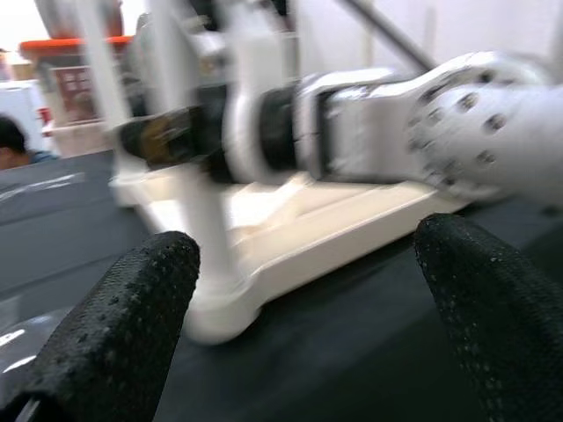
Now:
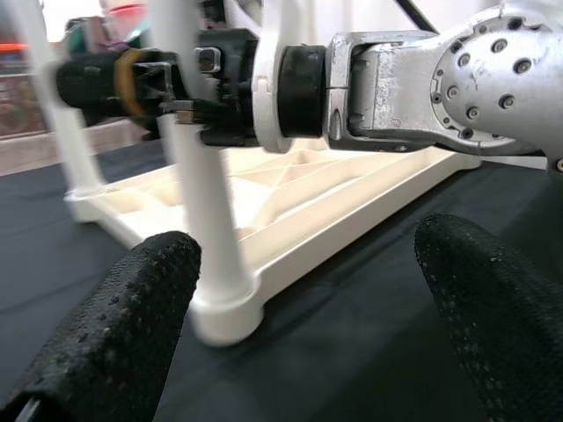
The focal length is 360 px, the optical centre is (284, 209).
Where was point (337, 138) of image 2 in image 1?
moved
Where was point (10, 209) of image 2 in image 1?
[64, 188]
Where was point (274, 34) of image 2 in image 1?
moved
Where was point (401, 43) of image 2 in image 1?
moved
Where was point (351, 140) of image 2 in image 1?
moved
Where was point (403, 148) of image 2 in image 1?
moved
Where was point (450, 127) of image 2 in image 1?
moved
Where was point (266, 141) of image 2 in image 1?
moved
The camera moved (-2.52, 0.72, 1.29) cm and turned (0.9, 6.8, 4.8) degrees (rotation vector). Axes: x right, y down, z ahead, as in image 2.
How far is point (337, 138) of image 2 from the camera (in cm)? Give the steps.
In image 1: it moved, so can't triangulate
Depth by eye ≈ 18.0 cm
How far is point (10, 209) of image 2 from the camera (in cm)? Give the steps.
In image 1: (64, 188)
Lens distortion: small
Corrected for the turn = (64, 188) rotated by (-0.9, -6.8, -4.8) degrees = (0, 214)
Parallax in x = 0 - 10 = -10 px
Pixels from centre = 0 - 284 = -284 px
Depth = (focal length * move right - pixels from centre * move ahead) / parallax = (360 * (-2.52) - (-284) * 1.29) / (-10) = (-907.2 - (-366.36)) / (-10) = -540.84 / (-10) = 54.1 cm
